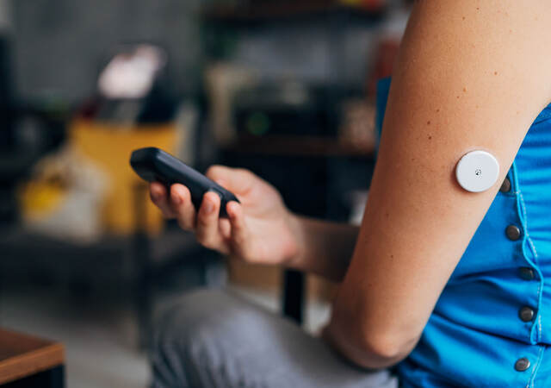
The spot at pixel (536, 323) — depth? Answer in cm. 85.4cm.
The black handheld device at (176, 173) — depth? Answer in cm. 88.2cm.
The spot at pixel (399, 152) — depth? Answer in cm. 83.3cm.
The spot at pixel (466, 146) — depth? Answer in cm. 81.6cm.
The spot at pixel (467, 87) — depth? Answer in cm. 80.6cm.
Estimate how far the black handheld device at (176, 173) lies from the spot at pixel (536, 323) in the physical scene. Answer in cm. 38.7cm.
